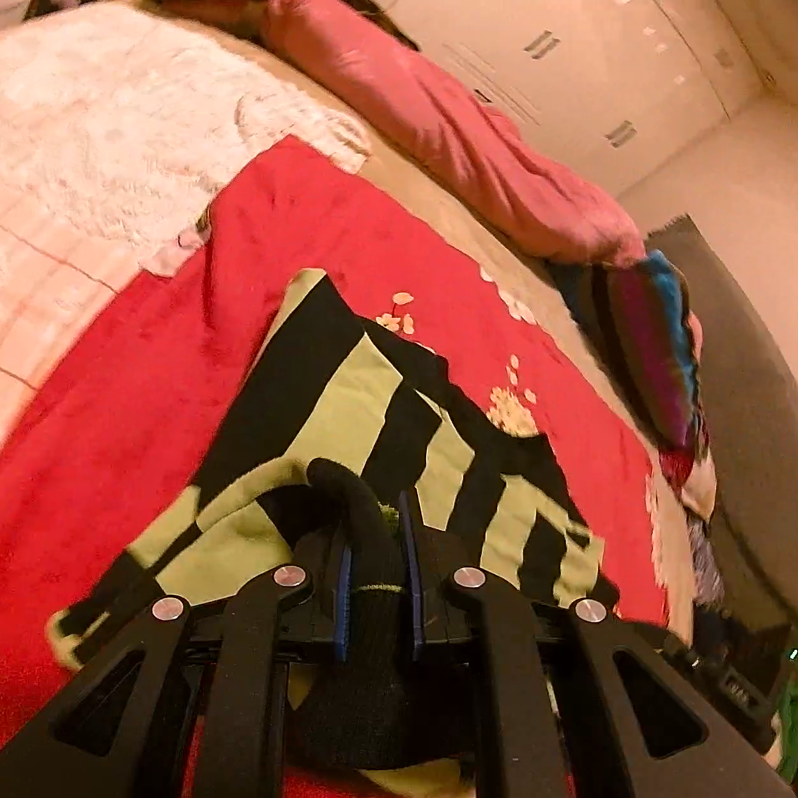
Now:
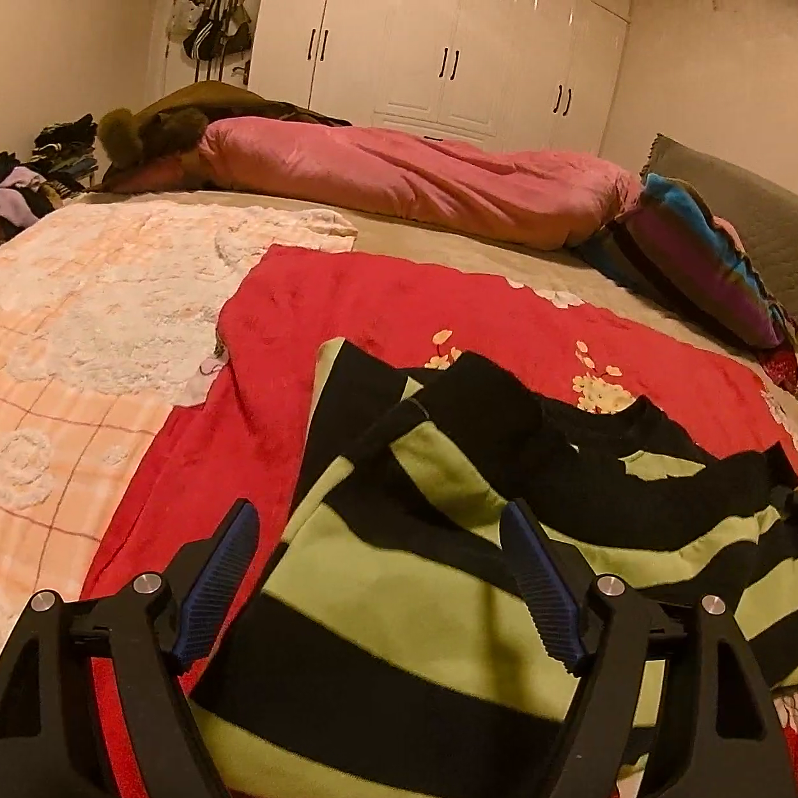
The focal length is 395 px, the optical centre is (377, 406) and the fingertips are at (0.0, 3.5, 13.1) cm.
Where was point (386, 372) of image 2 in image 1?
[346, 315]
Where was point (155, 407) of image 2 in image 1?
[122, 260]
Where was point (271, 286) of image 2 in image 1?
[274, 180]
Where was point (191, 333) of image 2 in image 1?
[181, 195]
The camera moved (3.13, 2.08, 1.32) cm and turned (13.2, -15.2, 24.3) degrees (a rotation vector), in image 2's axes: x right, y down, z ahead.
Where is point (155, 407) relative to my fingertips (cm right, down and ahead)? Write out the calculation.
Same point in image 1: (122, 260)
Lens distortion: too large to triangulate
Estimated depth ≈ 23.4 cm
Right of the camera ≈ -14.8 cm
Down from the camera ≈ 0.0 cm
From the fingertips = (right, down, depth) - fingertips = (-14.8, 0.0, 23.4) - (0.0, 3.5, 13.1) = (-14.8, -3.5, 10.3) cm
Between the fingers? no
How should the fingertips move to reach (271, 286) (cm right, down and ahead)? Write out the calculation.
Same point in image 1: (274, 180)
Lens distortion: too large to triangulate
Estimated depth ≈ 32.0 cm
Right of the camera ≈ -9.1 cm
Down from the camera ≈ -10.4 cm
From the fingertips = (right, down, depth) - fingertips = (-9.1, -10.4, 32.0) - (0.0, 3.5, 13.1) = (-9.1, -13.9, 18.9) cm
Between the fingers? no
